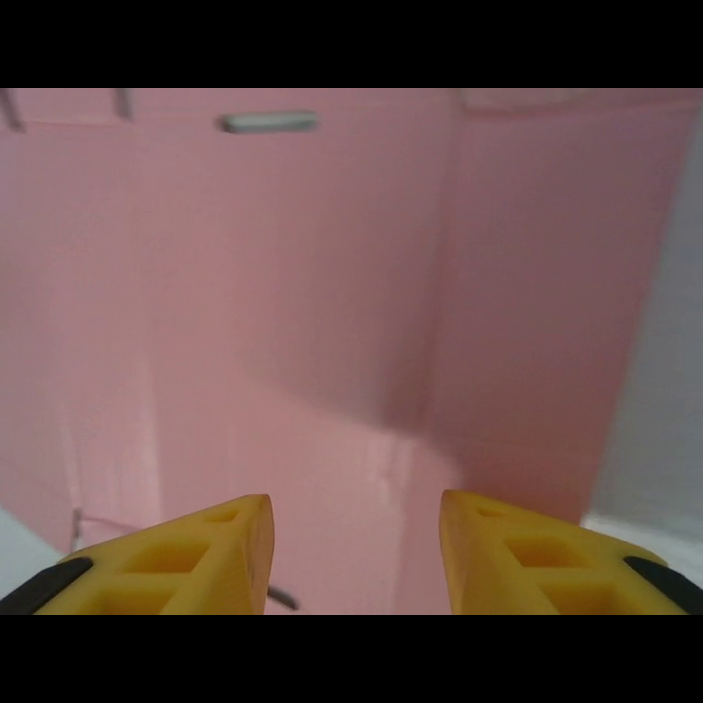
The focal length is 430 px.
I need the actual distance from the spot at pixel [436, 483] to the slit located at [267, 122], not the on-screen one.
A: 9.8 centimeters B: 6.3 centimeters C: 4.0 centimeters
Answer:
A
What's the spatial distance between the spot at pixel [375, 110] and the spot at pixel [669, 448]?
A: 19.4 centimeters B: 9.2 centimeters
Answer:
B
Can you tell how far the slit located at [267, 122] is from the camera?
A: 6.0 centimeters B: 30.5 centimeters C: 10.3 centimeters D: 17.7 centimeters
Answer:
C
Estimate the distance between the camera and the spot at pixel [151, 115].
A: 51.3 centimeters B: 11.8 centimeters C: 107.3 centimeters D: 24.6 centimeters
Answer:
B
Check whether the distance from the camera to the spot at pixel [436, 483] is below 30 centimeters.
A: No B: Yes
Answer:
B
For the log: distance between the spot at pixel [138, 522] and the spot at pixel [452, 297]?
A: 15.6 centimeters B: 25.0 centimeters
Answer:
A
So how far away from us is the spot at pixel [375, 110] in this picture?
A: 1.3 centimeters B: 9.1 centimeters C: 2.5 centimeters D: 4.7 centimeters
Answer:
B
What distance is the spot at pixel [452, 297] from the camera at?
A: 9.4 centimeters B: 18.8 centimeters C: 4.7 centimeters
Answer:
A
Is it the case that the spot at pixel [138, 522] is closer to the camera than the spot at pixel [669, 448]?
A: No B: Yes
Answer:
A
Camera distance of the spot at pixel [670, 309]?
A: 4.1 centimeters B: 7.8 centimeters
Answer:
B
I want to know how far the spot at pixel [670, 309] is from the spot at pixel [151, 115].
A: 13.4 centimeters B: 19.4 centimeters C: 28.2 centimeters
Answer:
A
